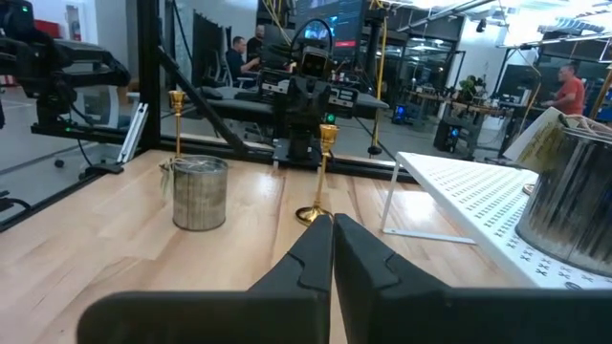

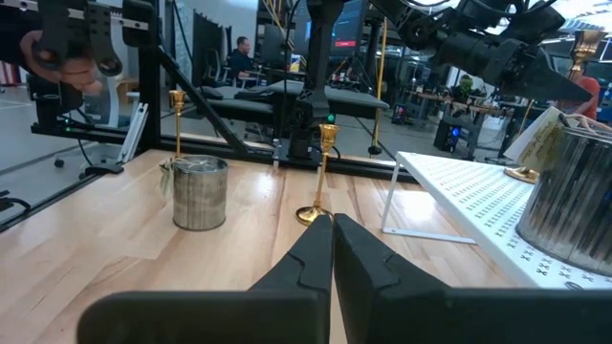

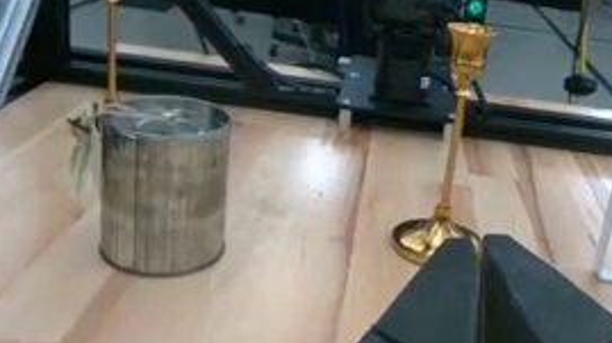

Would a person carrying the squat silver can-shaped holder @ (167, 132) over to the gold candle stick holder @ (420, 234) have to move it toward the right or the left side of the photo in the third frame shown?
right

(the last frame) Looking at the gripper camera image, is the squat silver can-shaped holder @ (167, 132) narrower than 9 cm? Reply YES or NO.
YES

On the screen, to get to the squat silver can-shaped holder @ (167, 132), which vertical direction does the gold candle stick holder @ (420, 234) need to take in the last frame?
up

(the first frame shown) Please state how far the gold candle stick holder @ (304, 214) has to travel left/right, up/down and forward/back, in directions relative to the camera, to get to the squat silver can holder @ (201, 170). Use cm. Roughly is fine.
14 left, then 7 up, then 10 back

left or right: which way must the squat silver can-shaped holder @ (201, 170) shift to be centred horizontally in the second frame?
right

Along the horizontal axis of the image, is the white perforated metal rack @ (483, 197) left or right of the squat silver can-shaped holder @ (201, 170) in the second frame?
right

